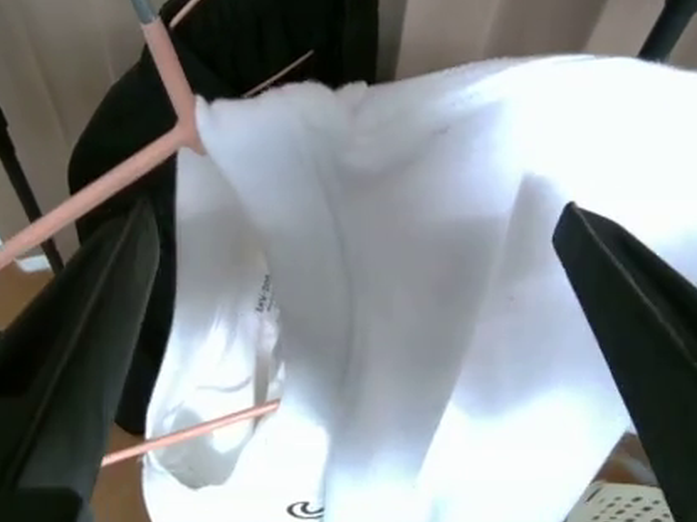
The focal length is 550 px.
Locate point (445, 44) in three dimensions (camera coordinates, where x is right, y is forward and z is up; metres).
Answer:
(0.116, 0.659, 0.259)

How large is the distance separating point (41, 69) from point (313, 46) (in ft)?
1.859

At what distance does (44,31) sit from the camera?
813mm

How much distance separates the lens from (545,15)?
0.601m

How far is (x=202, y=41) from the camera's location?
0.458m

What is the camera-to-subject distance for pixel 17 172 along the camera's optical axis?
0.776 meters

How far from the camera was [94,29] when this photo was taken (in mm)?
784

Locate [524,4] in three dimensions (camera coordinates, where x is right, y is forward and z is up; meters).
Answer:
(0.193, 0.606, 0.282)

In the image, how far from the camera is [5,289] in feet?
4.636

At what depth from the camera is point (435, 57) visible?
26.49 inches

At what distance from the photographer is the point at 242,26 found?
0.497 m

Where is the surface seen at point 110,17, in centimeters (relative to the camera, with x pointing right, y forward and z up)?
(-34.2, 75.8, 34.9)

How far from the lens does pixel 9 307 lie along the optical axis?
1390 millimetres
